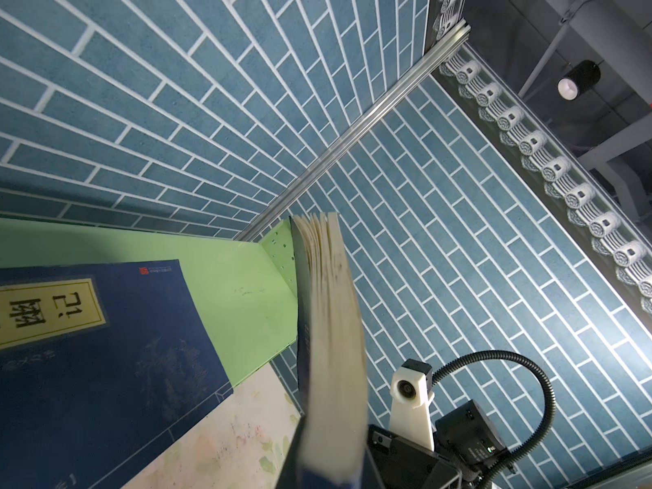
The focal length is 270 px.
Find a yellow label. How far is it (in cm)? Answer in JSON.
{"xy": [8, 324], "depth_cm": 14.1}
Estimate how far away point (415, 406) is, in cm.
27.5
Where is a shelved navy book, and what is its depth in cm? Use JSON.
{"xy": [84, 372], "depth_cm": 16.2}
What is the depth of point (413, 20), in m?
0.582
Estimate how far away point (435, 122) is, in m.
0.735
